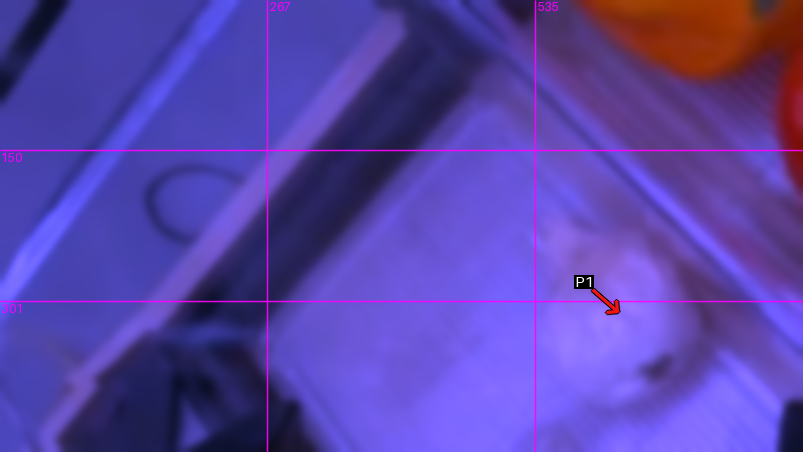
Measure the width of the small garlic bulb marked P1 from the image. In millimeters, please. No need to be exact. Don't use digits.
forty millimetres
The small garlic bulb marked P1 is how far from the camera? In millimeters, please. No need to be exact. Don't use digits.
two hundred thirty-four millimetres
